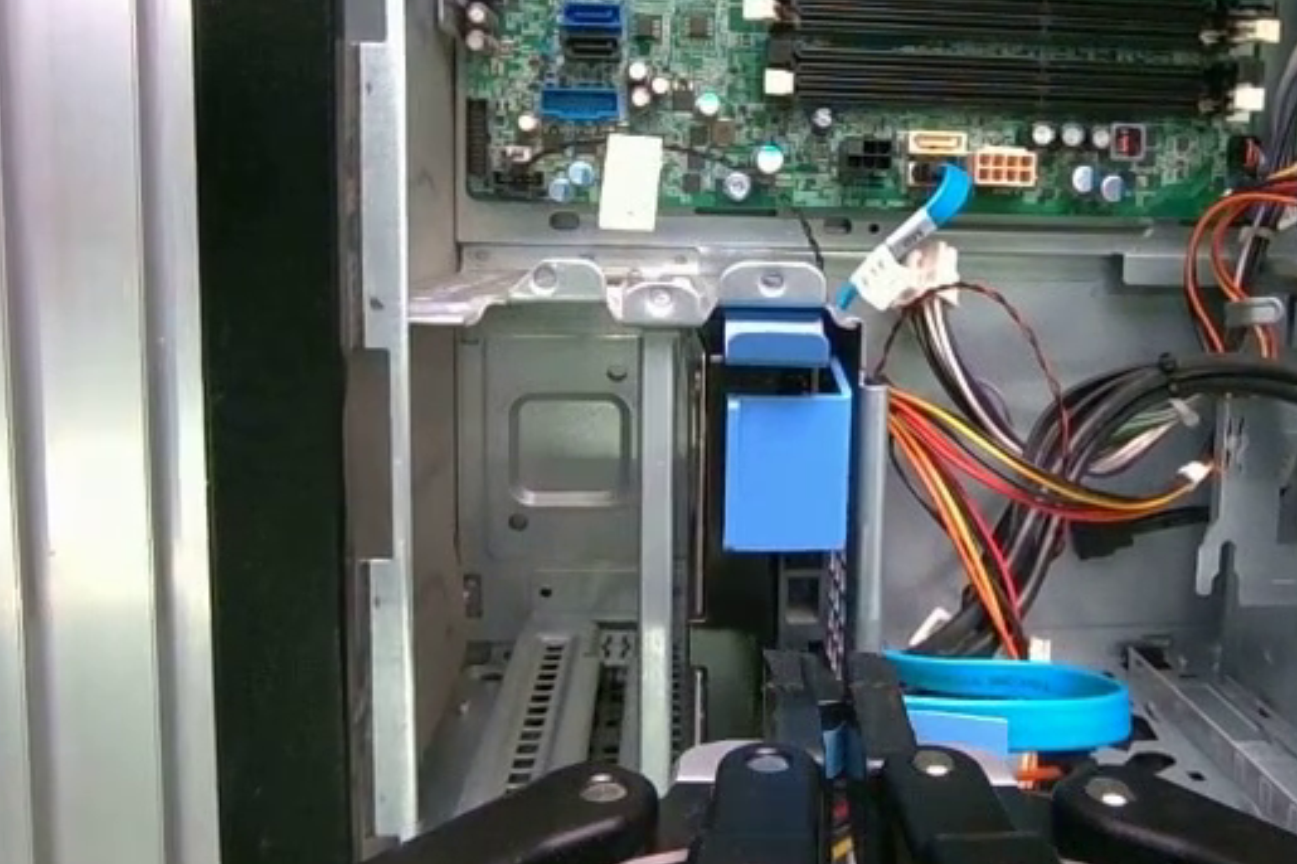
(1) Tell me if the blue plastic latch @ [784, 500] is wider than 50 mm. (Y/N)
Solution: N.
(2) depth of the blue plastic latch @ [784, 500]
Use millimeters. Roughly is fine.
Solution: ~164 mm.
